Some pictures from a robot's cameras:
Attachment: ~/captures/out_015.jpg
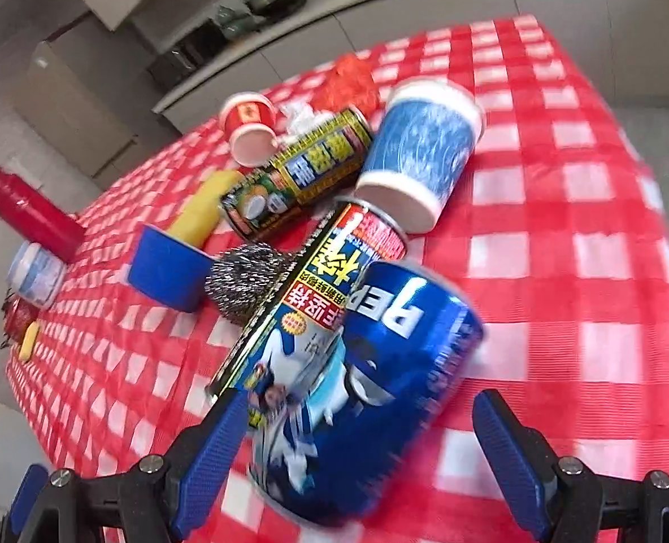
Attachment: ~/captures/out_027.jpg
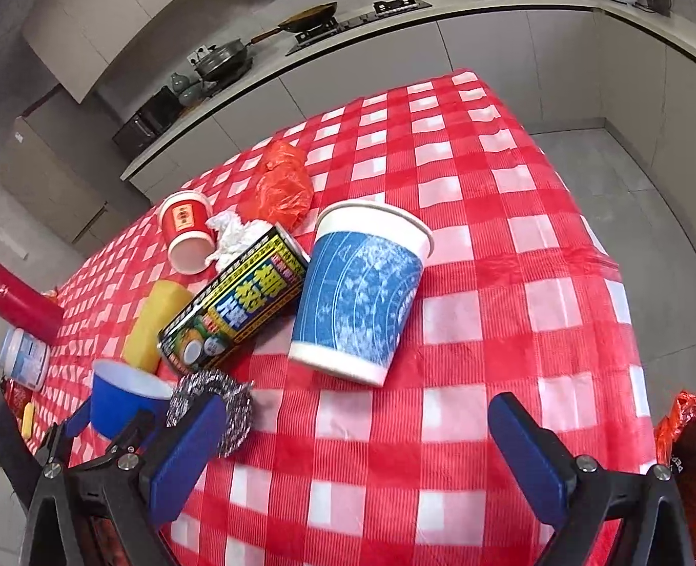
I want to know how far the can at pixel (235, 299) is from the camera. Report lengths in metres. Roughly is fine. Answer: 0.20 meters
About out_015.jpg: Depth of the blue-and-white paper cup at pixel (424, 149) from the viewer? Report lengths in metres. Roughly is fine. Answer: 0.18 meters
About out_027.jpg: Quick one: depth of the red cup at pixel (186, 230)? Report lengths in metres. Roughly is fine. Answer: 0.29 meters
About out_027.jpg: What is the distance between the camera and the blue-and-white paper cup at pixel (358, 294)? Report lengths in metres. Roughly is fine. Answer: 0.15 meters
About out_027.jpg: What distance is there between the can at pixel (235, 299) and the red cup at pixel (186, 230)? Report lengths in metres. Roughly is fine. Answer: 0.14 meters
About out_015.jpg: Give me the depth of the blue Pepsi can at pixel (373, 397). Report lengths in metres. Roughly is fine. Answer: 0.11 meters
